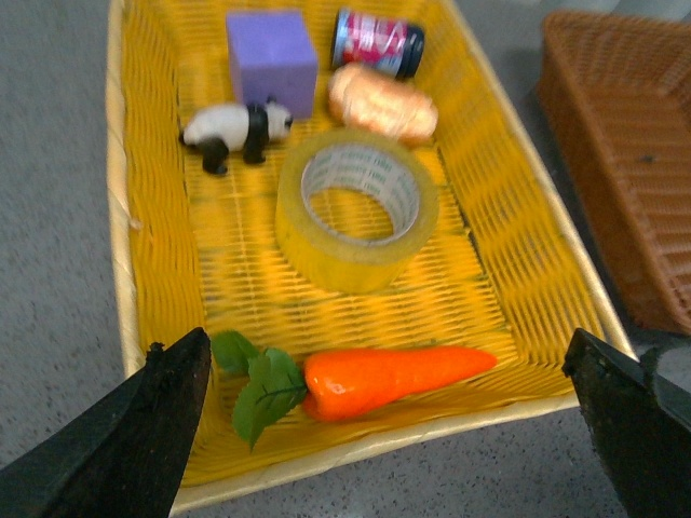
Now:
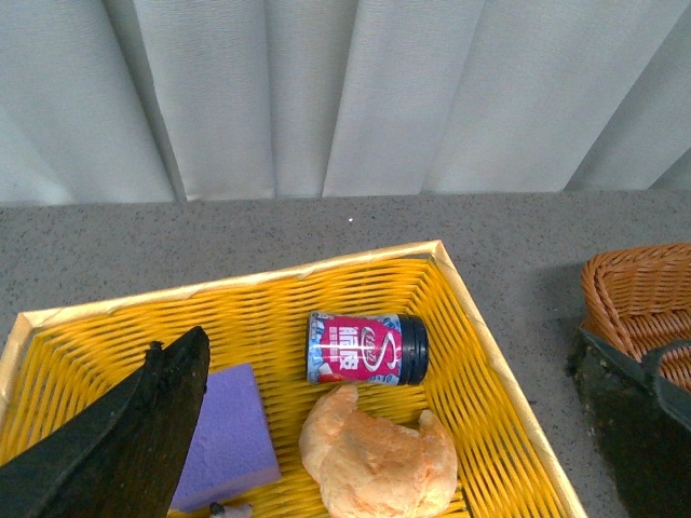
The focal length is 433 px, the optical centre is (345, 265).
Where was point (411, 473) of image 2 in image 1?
[407, 98]
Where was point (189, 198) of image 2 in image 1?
out of view
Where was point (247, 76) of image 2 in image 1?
out of view
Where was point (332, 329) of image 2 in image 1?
[356, 17]
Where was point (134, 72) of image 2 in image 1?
out of view
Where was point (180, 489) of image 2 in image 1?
[254, 62]
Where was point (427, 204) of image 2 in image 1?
out of view
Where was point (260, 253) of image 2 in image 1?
out of view
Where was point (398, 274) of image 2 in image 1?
[404, 1]
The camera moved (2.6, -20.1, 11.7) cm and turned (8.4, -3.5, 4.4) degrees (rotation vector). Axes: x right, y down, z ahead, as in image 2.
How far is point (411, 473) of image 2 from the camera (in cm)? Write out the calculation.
Match in image 1: (407, 98)
Lens distortion: small
Without the rotation = (407, 98) rotated by (-8.4, 3.5, -4.4) degrees = (421, 161)
Shift in y = 161 - 473 = -312 px
Pixels from centre = 161 - 265 = -104 px
Depth = (focal length * move down - pixels from centre * move ahead) / shift = (433 * (-20.1) - (-104) * 11.7) / (-312) = (-8703.3 - (-1216.8)) / (-312) = -7486.5 / (-312) = 24.0 cm
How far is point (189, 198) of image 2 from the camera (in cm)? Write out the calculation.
Match in image 1: out of view, so can't triangulate
Depth by eye ≈ 39.5 cm
